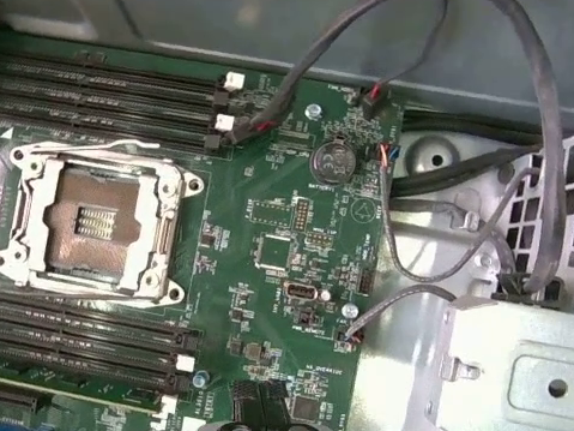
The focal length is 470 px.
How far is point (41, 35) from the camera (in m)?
0.249
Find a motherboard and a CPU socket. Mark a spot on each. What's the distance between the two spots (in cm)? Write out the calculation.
Motherboard: at (77, 263), depth ≈ 24.2 cm
CPU socket: at (97, 208), depth ≈ 24.3 cm
Gap across the image ≈ 3.0 cm
Depth gap = 24.3 - 24.2 = 0.1 cm
Total distance = sqrt(gap across the image^2 + depth gap^2) = sqrt(3.0^2 + 0.1^2) = 3.0 cm
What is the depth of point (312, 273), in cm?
23.8
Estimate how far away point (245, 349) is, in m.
0.240
